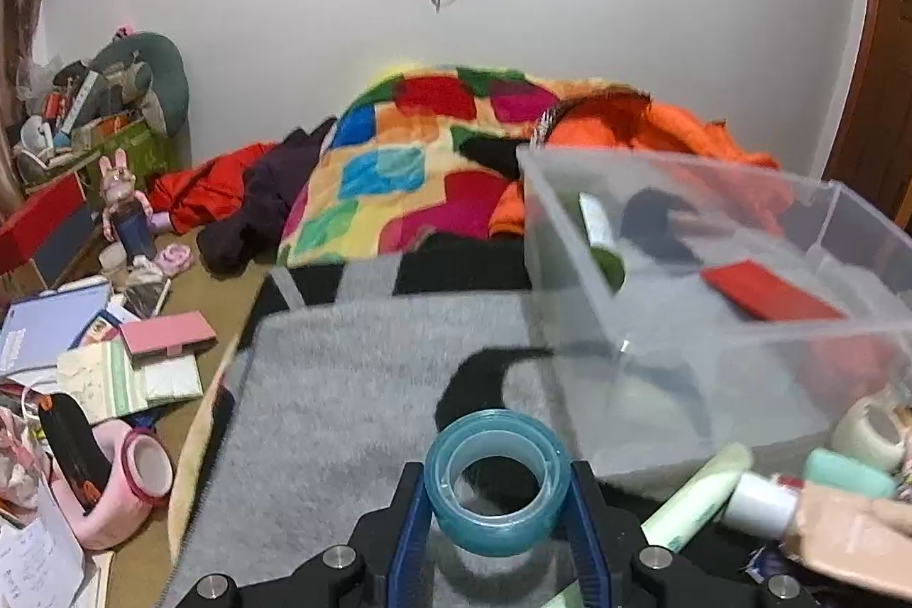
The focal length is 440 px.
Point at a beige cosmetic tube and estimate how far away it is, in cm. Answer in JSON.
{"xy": [836, 533], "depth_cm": 10.9}
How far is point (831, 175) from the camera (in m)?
1.700
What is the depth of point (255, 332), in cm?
20.8
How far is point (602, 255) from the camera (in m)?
0.202
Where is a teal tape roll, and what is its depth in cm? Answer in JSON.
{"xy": [489, 433], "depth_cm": 12.1}
